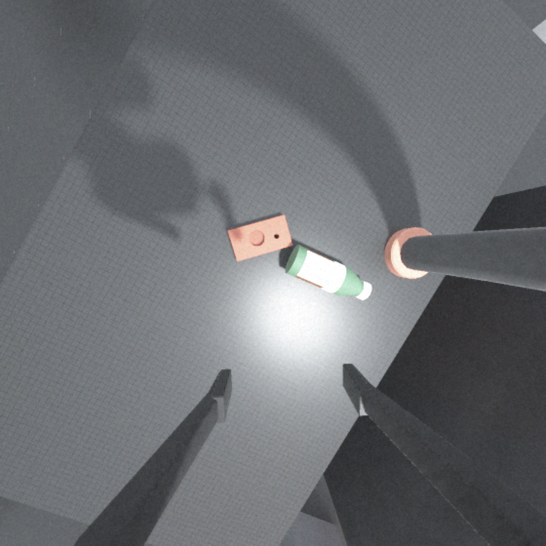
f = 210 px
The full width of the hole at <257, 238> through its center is 1.0 in.
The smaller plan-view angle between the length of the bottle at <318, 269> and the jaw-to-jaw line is 26°.
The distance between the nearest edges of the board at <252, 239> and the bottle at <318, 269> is 0.2 in.
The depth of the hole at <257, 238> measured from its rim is 0.4 in.
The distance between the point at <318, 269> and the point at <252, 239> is 4.6 in.
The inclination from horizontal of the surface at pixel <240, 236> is 0°.
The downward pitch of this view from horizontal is 81°.
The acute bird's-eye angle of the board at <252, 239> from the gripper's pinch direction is 14°.
